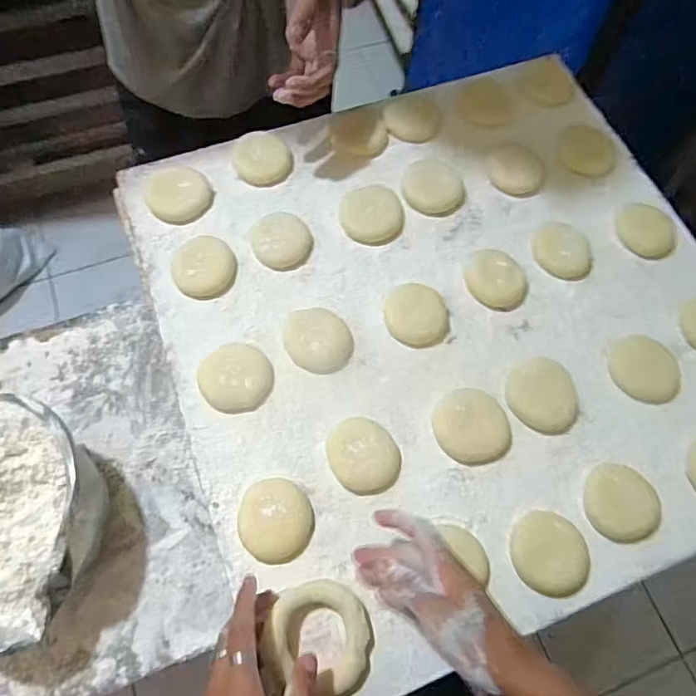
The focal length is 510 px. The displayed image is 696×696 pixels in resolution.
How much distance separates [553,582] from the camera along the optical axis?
0.418m

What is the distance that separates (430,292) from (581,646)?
117.8 centimetres

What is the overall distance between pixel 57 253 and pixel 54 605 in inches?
50.19

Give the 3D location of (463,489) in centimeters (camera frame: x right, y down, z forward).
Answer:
(10.3, 12.6, 45.3)

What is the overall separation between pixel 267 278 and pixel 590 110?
0.442 meters

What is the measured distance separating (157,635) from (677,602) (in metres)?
1.245

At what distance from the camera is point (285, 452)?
463 mm

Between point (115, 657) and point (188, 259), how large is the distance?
38.6 cm

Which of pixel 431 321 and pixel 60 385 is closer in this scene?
pixel 431 321

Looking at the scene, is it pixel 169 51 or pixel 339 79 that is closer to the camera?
pixel 169 51

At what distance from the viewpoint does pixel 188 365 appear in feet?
1.592

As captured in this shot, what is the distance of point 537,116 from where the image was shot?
59.3 centimetres

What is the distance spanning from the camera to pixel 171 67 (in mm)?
674

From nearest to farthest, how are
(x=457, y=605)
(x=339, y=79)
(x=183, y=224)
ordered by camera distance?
(x=457, y=605), (x=183, y=224), (x=339, y=79)

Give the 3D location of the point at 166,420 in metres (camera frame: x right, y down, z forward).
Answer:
(-0.200, 0.080, 0.561)

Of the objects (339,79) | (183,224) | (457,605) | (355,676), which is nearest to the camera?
(457,605)

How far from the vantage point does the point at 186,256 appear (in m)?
0.517

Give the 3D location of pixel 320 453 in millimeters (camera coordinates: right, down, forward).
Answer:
(-25, 96, 463)

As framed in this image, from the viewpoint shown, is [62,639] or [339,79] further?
[339,79]

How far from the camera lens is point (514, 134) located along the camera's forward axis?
586 mm

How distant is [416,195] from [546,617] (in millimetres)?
425

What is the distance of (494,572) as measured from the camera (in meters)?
0.428

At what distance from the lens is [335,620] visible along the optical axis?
1.354 ft
